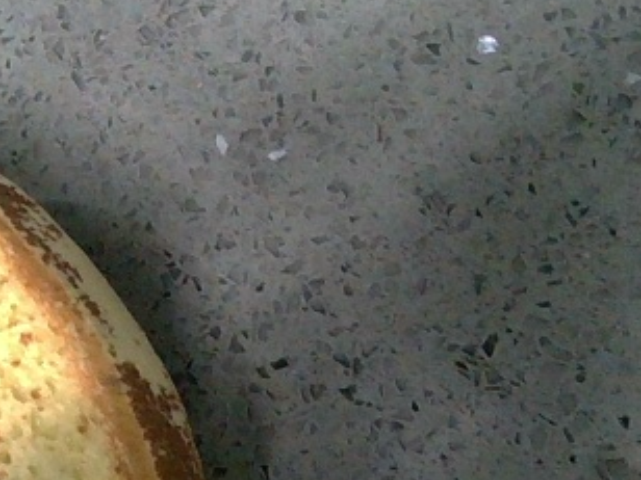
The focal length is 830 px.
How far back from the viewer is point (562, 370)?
0.124 m

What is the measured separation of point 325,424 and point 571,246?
4.5cm

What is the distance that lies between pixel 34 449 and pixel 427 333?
0.061 meters

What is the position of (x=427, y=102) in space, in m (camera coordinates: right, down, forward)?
(0.016, -0.021, 0.136)

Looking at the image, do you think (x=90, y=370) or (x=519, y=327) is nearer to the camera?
(x=90, y=370)

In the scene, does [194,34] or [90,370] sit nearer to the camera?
[90,370]

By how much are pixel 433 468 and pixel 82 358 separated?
57 mm

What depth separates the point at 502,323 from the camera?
0.417 feet

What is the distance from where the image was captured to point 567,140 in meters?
0.130

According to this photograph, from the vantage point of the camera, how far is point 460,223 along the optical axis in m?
0.131

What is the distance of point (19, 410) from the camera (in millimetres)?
103

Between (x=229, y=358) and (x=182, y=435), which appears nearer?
(x=182, y=435)

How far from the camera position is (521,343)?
12.6cm

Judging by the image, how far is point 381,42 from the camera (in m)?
0.139

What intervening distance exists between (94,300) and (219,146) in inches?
1.76

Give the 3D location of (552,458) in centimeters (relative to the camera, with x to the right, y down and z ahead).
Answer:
(3.3, 3.2, 12.2)

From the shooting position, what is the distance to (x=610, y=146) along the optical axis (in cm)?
12.8

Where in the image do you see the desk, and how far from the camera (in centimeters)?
[479,134], 13.3 centimeters
